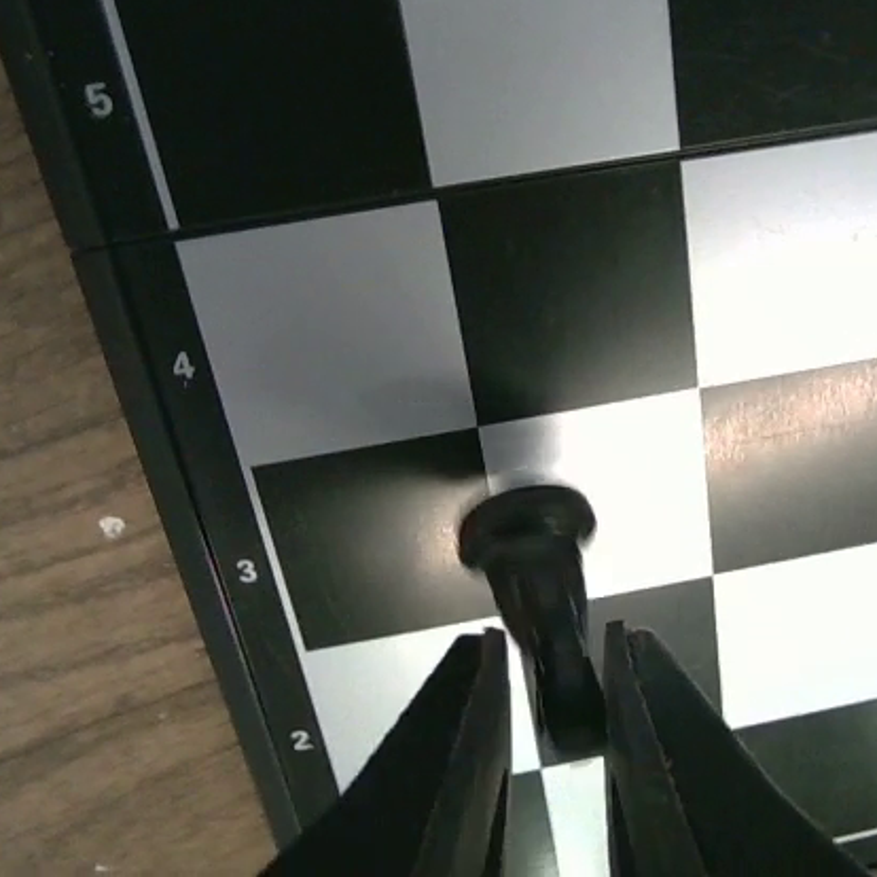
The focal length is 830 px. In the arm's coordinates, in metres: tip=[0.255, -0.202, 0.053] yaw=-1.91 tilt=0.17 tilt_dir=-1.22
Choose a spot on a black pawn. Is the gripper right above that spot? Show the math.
Black pawn: at (524, 537)
Spot straight below the gripper: (558, 678)
Gap right in the picture ≈ -0.002 m
Gap up in the picture ≈ 0.008 m
Picture right, in the arm's axes = (cos(yaw), sin(yaw)) = (cos(-1.91), sin(-1.91)) = (-0.333, -0.943)
Picture up, in the arm's axes = (-sin(yaw), cos(yaw)) = (0.943, -0.333)
Move = gap right * picture right + gap up * picture up = -0.002 * (-0.333, -0.943) + 0.008 * (0.943, -0.333) = (0.008, -0.001) m
New position = tip + move = (0.255, -0.202) + (0.008, -0.001) = (0.263, -0.203) m
Distance to move = sqrt(0.008^2 + (-0.001)^2) = 0.008 m
Lined up (within 0.02 m)? 0.008 < 0.02, so yes
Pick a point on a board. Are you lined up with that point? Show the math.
Board: at (697, 193)
Spot straight below the gripper: (558, 678)
Gap right in the picture ≈ 0.023 m
Gap up in the picture ≈ 0.050 m
Picture right, in the arm's axes = (cos(yaw), sin(yaw)) = (cos(-1.91), sin(-1.91)) = (-0.333, -0.943)
Picture up, in the arm's axes = (-sin(yaw), cos(yaw)) = (0.943, -0.333)
Move = gap right * picture right + gap up * picture up = 0.023 * (-0.333, -0.943) + 0.050 * (0.943, -0.333) = (0.039, -0.038) m
New position = tip + move = (0.255, -0.202) + (0.039, -0.038) = (0.294, -0.240) m
Distance to move = sqrt(0.039^2 + (-0.038)^2) = 0.054 m
Lined up (within 0.02 m)? 0.054 >= 0.02, so no
